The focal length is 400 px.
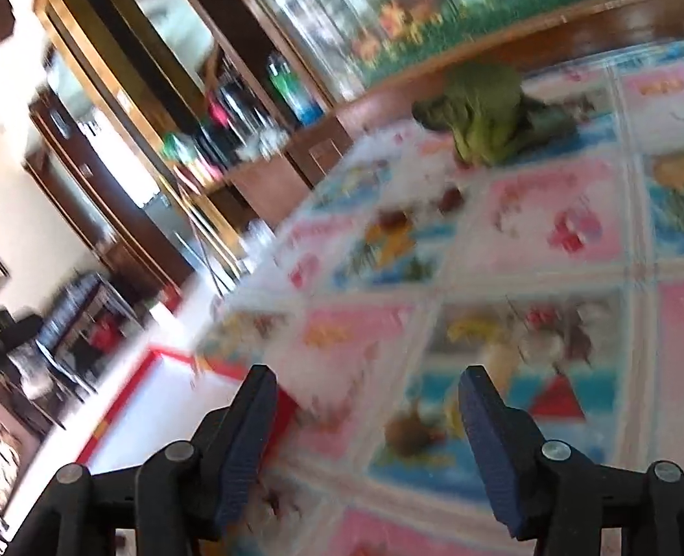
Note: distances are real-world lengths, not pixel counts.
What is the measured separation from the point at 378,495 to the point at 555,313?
0.465 ft

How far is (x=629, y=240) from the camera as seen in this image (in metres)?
0.20

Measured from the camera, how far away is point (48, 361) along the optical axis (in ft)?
9.49

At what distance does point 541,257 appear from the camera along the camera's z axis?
0.24 meters

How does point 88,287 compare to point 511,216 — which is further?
point 88,287

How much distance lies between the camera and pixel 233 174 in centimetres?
170.3

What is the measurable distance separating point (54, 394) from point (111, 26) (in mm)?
3258

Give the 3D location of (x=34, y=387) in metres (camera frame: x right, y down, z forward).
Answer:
(-2.783, 0.986, 2.709)

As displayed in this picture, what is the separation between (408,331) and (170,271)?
3781 millimetres

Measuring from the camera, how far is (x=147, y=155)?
82.31 inches

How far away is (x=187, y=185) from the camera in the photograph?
78.31 inches

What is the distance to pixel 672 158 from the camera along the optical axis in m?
0.22

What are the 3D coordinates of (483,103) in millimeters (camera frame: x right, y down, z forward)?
(130, -163, 331)

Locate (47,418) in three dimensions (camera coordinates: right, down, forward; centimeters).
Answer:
(-299.9, 142.3, 304.2)

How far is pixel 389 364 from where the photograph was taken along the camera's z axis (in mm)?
262

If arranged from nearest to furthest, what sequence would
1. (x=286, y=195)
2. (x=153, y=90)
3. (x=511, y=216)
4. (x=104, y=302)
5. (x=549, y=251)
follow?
(x=549, y=251), (x=511, y=216), (x=286, y=195), (x=153, y=90), (x=104, y=302)

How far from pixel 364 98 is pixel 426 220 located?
1.12m

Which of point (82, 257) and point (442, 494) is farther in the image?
point (82, 257)

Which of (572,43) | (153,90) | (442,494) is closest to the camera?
(442,494)

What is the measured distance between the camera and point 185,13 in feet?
12.49

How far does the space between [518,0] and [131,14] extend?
2.06 m

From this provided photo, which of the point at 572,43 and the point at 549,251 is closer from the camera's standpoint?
the point at 549,251

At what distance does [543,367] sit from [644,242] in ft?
0.34
